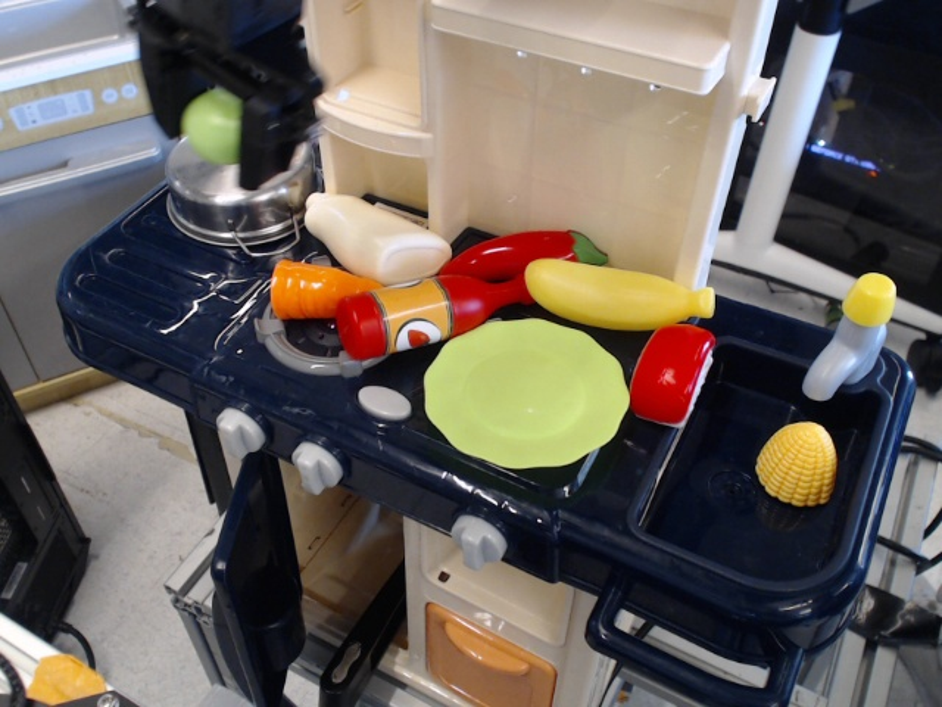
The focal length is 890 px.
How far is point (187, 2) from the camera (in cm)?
35.2
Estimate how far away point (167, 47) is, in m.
0.378
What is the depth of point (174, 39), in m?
0.382
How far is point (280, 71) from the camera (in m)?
0.357
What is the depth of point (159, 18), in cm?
37.7
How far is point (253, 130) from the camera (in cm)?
37.3
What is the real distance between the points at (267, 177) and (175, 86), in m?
0.055
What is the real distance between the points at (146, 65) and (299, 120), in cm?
7.6
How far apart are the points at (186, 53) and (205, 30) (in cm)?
2.9
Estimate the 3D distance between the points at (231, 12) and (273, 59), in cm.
2.4
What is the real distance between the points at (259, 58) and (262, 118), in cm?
2.3
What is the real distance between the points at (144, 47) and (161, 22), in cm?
1.3
